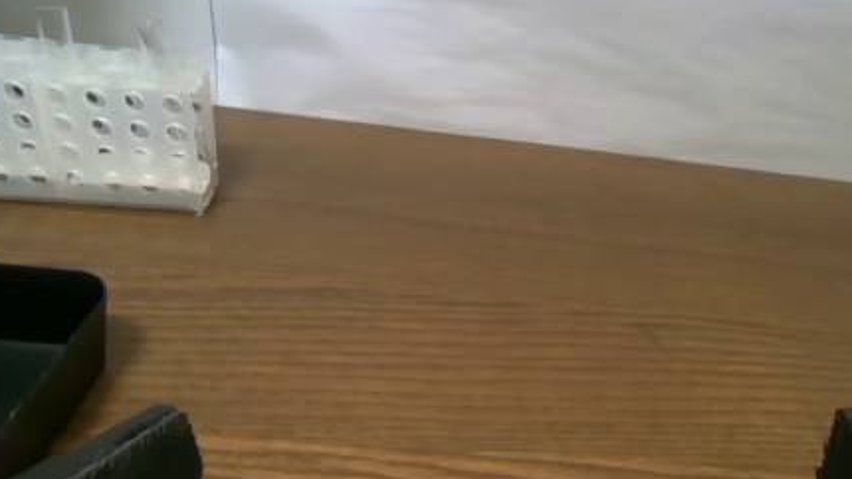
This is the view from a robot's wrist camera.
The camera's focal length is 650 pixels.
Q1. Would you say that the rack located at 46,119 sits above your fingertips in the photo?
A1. yes

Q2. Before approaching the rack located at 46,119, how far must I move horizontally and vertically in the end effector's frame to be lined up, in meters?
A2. left: 0.298 m, then down: 0.048 m

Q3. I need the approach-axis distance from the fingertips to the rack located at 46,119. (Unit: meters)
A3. approximately 0.318 m

